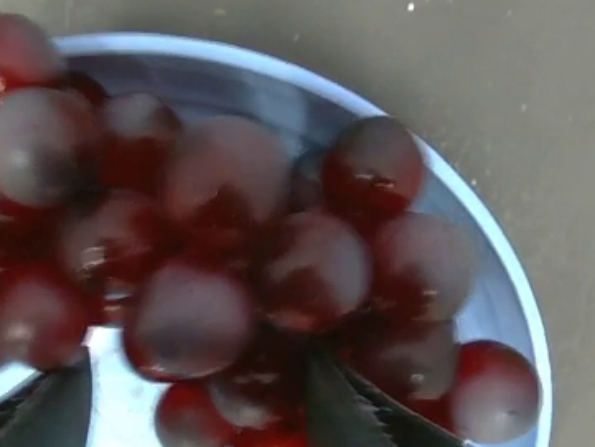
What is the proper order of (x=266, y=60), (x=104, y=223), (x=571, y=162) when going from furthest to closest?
(x=571, y=162) → (x=266, y=60) → (x=104, y=223)

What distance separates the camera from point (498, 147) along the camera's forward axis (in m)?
0.170

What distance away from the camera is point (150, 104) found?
4.71 inches

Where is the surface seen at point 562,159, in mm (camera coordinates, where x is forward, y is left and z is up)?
(172, -66, 16)

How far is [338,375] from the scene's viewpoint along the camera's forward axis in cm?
12.2

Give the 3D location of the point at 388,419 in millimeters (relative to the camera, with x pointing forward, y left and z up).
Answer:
(99, -14, -30)

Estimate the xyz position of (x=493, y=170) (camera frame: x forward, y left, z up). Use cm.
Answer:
(17.2, -4.9, 1.3)

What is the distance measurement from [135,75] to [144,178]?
0.032 metres

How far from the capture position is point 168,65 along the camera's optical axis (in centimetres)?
13.3

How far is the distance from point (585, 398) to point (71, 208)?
6.24 inches

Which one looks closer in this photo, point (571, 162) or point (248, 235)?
point (248, 235)

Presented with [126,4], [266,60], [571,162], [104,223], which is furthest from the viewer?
[571,162]

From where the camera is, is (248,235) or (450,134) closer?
(248,235)

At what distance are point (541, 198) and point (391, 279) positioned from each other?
0.071 metres

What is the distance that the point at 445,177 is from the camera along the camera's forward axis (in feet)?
0.469

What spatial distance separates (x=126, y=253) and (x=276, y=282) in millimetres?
26

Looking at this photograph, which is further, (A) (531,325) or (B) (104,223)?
(A) (531,325)

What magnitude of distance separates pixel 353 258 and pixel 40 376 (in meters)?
0.062

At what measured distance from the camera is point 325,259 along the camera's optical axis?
0.366 ft

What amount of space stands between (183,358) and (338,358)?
1.49 inches

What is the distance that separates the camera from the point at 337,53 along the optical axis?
159mm

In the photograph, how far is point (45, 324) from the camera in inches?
4.30

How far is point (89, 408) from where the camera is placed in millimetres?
136
